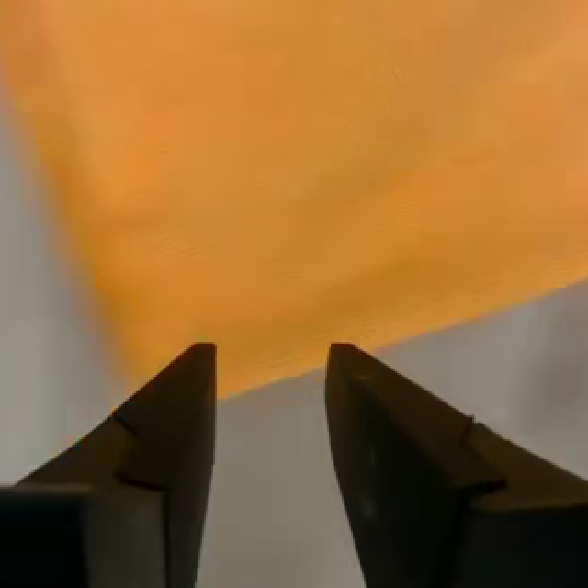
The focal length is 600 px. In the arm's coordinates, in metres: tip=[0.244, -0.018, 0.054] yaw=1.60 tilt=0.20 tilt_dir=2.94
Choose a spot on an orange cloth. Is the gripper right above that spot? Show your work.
Orange cloth: at (379, 129)
Spot straight below the gripper: (244, 305)
Gap right in the image: about 0.036 m
Gap up in the image: about 0.049 m
Image right, in the arm's axes = (cos(yaw), sin(yaw)) = (cos(1.60), sin(1.60)) = (-0.029, 1.000)
Image up, in the arm's axes = (-sin(yaw), cos(yaw)) = (-1.000, -0.029)
Move = gap right * image right + gap up * image up = 0.036 * (-0.029, 1.000) + 0.049 * (-1.000, -0.029) = (-0.050, 0.035) m
Goal = tip + move = (0.244, -0.018) + (-0.050, 0.035) = (0.194, 0.017) m
Length of the move = sqrt((-0.050)^2 + 0.035^2) = 0.061 m
Lined up (within 0.02 m)? 0.061 >= 0.02, so no
